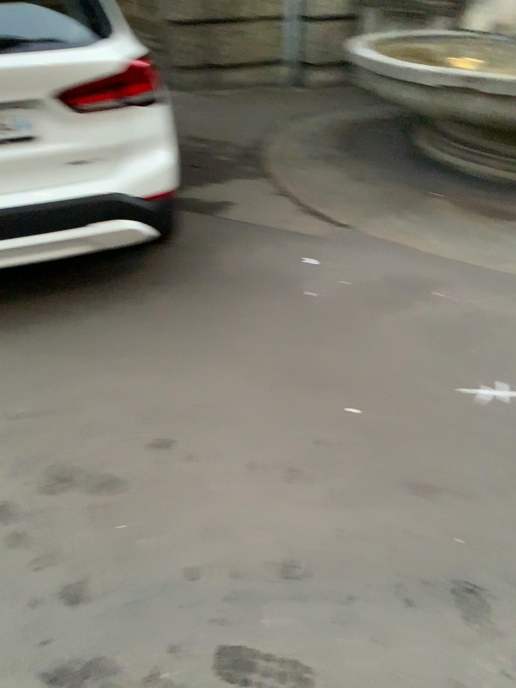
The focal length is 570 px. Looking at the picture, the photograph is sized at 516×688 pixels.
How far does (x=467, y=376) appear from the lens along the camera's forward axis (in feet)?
7.23

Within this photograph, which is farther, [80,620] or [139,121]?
[139,121]

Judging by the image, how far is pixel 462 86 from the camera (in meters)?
3.37

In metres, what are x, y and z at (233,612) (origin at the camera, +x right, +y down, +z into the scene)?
(-0.06, 0.68, 1.40)

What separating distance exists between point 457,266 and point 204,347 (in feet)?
4.87

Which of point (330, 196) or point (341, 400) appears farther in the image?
point (330, 196)

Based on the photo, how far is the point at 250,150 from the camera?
497 centimetres

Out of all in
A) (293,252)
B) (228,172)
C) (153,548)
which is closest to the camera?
(153,548)

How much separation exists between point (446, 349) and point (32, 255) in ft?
5.94

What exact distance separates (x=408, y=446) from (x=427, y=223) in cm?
201

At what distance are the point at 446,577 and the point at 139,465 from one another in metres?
0.97

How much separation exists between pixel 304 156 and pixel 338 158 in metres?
0.30

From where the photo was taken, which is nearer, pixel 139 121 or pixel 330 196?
pixel 139 121

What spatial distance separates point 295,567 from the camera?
1.51 meters

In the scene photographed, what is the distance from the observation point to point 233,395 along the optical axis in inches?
84.1

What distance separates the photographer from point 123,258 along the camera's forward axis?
10.5 feet

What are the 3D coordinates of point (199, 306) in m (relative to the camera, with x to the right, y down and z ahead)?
(-0.28, -0.14, 2.71)

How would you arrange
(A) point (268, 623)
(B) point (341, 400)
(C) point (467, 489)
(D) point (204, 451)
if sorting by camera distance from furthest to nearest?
(B) point (341, 400) → (D) point (204, 451) → (C) point (467, 489) → (A) point (268, 623)

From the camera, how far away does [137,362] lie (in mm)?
2316

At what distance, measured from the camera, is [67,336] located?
2.50 m

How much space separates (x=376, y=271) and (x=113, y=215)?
1.37 metres

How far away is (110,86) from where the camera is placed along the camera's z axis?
2.38 meters

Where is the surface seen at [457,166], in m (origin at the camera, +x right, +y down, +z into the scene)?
(1.48, -1.26, 4.19)
